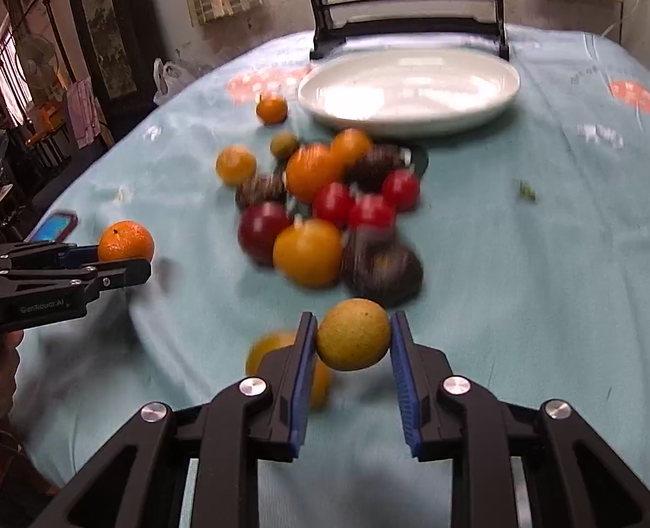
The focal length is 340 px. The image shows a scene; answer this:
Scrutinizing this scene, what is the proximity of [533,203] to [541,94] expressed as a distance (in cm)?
20.7

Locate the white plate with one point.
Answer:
(493,99)

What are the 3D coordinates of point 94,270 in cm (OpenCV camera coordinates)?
(-13.9, 0.7, 17.0)

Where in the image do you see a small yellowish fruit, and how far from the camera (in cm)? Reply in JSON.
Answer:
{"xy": [353, 334], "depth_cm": 10.7}

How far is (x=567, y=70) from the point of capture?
1.104ft

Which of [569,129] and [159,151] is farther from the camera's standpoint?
[159,151]

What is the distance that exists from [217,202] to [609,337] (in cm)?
31.2

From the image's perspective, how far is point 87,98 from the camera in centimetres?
143.2

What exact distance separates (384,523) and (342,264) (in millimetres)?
134

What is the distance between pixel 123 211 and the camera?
0.331 metres

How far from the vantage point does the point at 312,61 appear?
1.768 feet

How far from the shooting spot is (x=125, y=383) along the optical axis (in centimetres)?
17.9

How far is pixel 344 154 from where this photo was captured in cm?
25.9

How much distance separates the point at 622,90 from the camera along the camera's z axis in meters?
0.271

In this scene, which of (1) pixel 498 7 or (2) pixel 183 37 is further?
(2) pixel 183 37

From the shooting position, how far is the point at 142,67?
125.7 cm

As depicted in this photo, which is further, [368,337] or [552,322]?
[552,322]

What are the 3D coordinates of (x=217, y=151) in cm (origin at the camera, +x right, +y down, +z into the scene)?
(-12.8, -12.8, 36.8)

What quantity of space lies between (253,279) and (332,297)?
0.058 m
